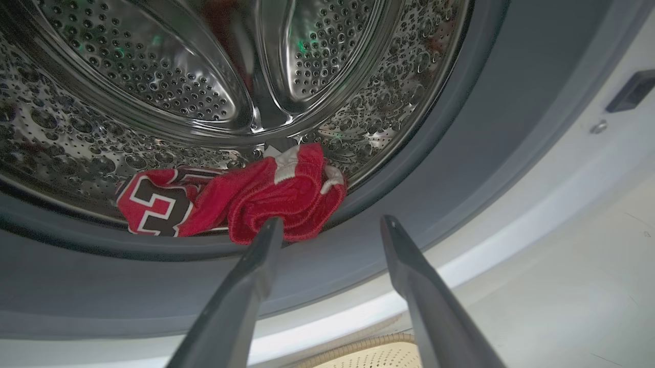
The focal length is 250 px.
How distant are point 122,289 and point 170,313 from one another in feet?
0.115

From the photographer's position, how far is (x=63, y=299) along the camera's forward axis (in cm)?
13.5

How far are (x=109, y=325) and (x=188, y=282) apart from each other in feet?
0.161

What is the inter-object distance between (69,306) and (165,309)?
0.050m

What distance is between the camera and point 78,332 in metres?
0.133

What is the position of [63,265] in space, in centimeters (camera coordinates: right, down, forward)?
(-16.3, 4.3, 14.5)

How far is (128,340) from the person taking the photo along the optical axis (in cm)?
14.8

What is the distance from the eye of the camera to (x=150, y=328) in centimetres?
15.5

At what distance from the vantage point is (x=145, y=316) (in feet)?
0.508

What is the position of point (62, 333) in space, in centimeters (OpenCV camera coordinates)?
(-14.7, 7.6, 12.7)

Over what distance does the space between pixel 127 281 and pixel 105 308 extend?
0.068 ft

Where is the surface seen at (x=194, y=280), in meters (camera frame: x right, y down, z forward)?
(-0.100, 0.064, 0.183)

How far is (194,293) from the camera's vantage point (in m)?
0.177

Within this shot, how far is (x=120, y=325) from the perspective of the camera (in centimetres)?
14.7

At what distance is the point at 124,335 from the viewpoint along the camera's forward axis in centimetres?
14.7

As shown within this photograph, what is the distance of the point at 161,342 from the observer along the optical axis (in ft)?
0.520
